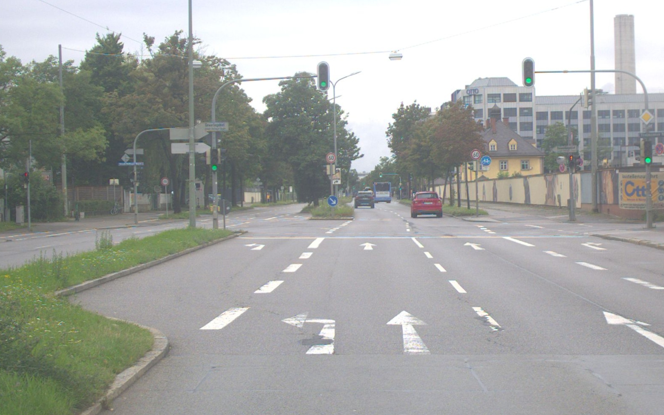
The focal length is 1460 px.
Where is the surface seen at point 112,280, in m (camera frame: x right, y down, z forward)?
(-3.60, 1.20, 24.00)

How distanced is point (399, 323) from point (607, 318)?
261cm

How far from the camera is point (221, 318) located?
17796mm

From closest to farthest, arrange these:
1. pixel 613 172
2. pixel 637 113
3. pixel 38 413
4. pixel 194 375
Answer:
pixel 38 413 → pixel 194 375 → pixel 637 113 → pixel 613 172

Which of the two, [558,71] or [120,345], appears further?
[558,71]

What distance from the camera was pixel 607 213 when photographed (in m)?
73.9

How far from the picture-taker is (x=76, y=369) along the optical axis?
10016mm

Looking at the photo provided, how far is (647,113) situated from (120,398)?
4382 cm

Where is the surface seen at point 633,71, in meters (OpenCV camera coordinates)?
(10.78, -4.83, 52.02)

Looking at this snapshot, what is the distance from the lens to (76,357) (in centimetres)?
1029

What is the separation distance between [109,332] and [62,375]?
4582mm

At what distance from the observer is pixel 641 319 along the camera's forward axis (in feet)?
58.3

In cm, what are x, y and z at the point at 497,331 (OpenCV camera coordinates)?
(185, 137, 1624)

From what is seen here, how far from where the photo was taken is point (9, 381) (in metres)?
9.28

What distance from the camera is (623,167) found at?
70.4 metres

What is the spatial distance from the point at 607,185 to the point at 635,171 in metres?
6.08

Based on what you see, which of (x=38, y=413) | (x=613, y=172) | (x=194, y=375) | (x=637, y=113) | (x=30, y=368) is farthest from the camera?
(x=613, y=172)

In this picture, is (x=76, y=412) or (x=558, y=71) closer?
(x=76, y=412)

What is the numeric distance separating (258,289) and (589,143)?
163 feet

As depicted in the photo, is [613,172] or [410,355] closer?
[410,355]

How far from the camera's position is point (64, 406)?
9.15 m

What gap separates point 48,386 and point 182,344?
5.08 m

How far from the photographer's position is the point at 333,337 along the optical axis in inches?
606
